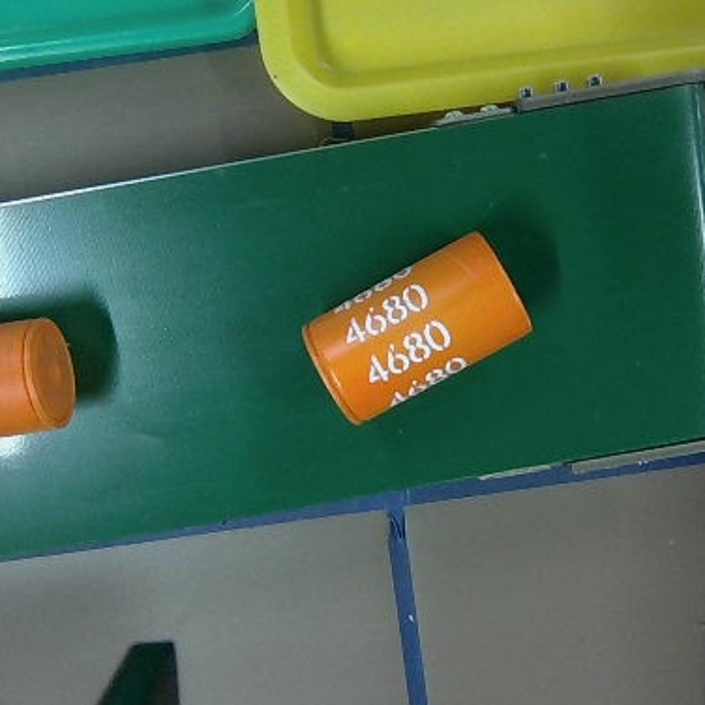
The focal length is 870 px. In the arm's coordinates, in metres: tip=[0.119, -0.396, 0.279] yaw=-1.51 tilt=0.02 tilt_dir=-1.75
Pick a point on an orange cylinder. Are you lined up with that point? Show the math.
Orange cylinder: at (450, 310)
Going straight down, the gripper lands at: (393, 418)
Offset right in the image ≈ 0.022 m
Offset up in the image ≈ 0.049 m
Image right, in the arm's axes = (cos(yaw), sin(yaw)) = (cos(-1.51), sin(-1.51)) = (0.061, -0.998)
Image up, in the arm's axes = (-sin(yaw), cos(yaw)) = (0.998, 0.061)
Move = offset right × image right + offset up × image up = 0.022 × (0.061, -0.998) + 0.049 × (0.998, 0.061) = (0.050, -0.019) m
Target = tip + move = (0.119, -0.396) + (0.050, -0.019) = (0.169, -0.415) m
Distance to move = √(0.050² + (-0.019)²) = 0.053 m
Lined up (within 0.02 m)? 0.053 ≥ 0.02, so no
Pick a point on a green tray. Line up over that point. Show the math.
Green tray: at (179, 282)
Going straight down, the gripper lands at: (393, 418)
Offset right in the image ≈ -0.089 m
Offset up in the image ≈ 0.061 m
Image right, in the arm's axes = (cos(yaw), sin(yaw)) = (cos(-1.51), sin(-1.51)) = (0.061, -0.998)
Image up, in the arm's axes = (-sin(yaw), cos(yaw)) = (0.998, 0.061)
Move = offset right × image right + offset up × image up = -0.089 × (0.061, -0.998) + 0.061 × (0.998, 0.061) = (0.055, 0.093) m
Target = tip + move = (0.119, -0.396) + (0.055, 0.093) = (0.174, -0.303) m
Distance to move = √(0.055² + 0.093²) = 0.108 m
Lined up before the move (within 0.02 m)? 0.108 ≥ 0.02, so no
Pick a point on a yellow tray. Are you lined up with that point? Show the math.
Yellow tray: at (404, 4)
Going straight down, the gripper lands at: (393, 418)
Offset right in the image ≈ 0.010 m
Offset up in the image ≈ 0.188 m
Image right, in the arm's axes = (cos(yaw), sin(yaw)) = (cos(-1.51), sin(-1.51)) = (0.061, -0.998)
Image up, in the arm's axes = (-sin(yaw), cos(yaw)) = (0.998, 0.061)
Move = offset right × image right + offset up × image up = 0.010 × (0.061, -0.998) + 0.188 × (0.998, 0.061) = (0.188, 0.001) m
Target = tip + move = (0.119, -0.396) + (0.188, 0.001) = (0.307, -0.395) m
Distance to move = √(0.188² + 0.001²) = 0.188 m
Lined up (within 0.02 m)? 0.188 ≥ 0.02, so no
